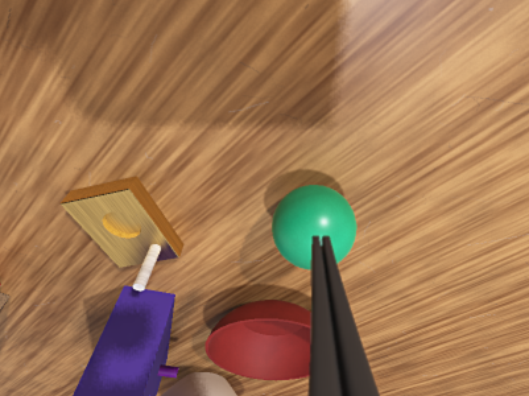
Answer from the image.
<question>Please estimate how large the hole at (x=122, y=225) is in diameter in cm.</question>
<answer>Approximately 2.8 cm</answer>
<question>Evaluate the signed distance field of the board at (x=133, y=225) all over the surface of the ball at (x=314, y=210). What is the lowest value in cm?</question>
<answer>Approximately 8.8 cm</answer>
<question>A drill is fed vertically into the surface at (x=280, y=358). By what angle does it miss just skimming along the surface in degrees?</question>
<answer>Approximately 36 deg</answer>
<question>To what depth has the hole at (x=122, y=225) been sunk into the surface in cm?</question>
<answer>Approximately 0.5 cm</answer>
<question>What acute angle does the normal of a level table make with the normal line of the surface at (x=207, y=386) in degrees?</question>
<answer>Approximately 51 deg</answer>
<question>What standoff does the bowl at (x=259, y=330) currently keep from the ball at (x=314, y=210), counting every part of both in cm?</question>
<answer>Approximately 7.6 cm</answer>
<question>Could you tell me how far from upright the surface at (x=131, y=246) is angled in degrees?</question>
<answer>Approximately 90 deg</answer>
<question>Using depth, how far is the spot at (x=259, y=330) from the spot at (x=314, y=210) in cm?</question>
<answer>Approximately 22.1 cm</answer>
